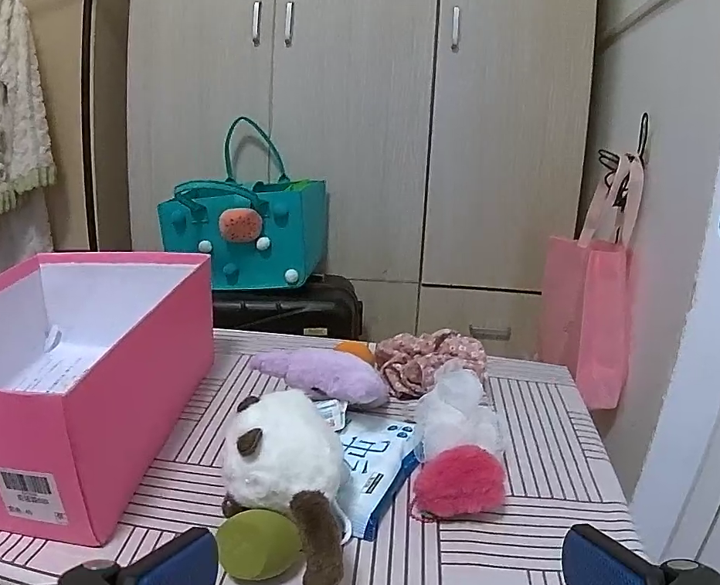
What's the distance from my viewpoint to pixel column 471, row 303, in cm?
134 cm
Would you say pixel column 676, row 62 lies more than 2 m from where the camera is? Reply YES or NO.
NO
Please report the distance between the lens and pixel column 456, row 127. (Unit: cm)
121 cm
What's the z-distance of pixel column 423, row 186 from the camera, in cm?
126 cm
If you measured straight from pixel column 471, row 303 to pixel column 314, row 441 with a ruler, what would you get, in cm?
106 cm
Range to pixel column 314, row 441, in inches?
12 in
